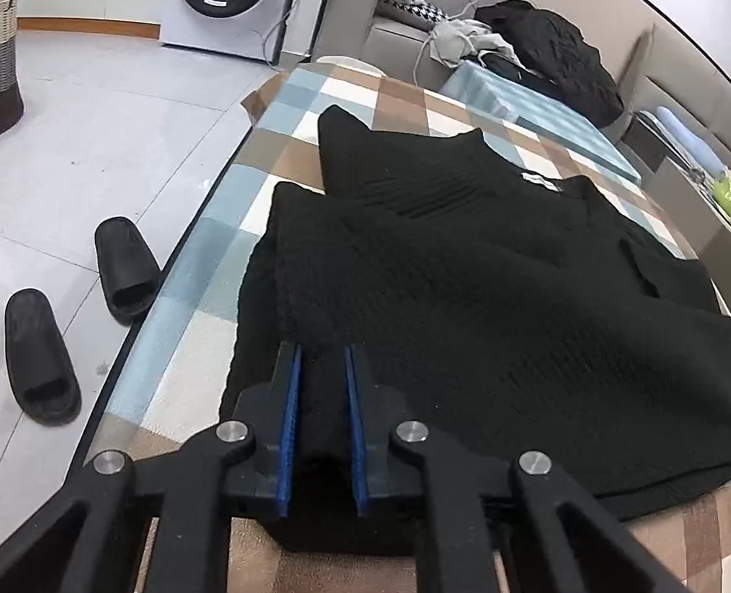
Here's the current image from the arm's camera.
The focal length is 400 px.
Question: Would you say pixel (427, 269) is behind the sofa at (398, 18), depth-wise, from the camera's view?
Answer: Nope

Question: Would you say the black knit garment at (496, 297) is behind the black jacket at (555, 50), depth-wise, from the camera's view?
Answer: Nope

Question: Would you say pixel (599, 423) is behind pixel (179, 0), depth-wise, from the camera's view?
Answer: Nope

